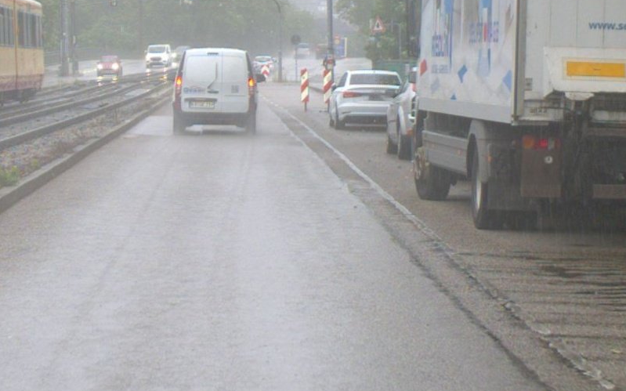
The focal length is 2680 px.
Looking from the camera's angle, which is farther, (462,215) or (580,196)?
(462,215)

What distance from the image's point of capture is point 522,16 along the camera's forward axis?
75.7 feet

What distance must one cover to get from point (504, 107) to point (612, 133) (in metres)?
2.24

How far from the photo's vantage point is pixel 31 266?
19.6m

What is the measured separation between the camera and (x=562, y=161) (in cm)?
2263

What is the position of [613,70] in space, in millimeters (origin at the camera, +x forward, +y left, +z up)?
(22251, -2480, 1024)

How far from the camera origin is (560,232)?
2535cm

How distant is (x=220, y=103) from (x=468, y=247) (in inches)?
1285

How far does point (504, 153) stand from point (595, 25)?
2645mm

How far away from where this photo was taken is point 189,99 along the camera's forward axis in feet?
180

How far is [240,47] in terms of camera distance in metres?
55.2

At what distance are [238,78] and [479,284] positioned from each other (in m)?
36.2

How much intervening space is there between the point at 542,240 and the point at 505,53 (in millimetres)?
1717

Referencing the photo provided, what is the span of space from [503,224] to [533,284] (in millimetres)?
5631

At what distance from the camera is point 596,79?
73.0 ft

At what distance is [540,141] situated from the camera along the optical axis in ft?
73.5

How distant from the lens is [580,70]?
22.2 metres

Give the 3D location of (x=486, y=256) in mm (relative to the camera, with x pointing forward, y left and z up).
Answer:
(22469, -1446, -506)

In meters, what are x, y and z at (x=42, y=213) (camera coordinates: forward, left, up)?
(25.82, 2.60, -0.18)
